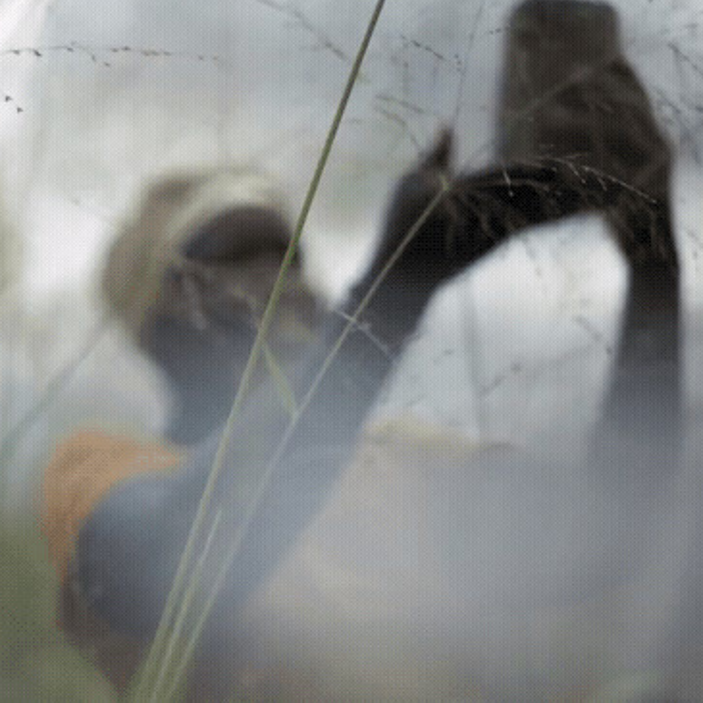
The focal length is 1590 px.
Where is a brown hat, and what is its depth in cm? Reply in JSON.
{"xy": [174, 230], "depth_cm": 182.3}
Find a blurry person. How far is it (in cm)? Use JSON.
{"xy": [216, 326], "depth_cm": 183.2}
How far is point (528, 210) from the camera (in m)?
1.721
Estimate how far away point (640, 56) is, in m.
1.775
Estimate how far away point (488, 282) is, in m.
1.774
